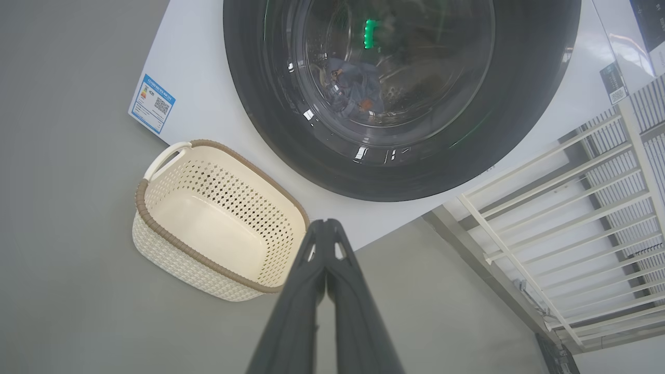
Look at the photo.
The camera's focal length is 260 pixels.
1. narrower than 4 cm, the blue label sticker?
No
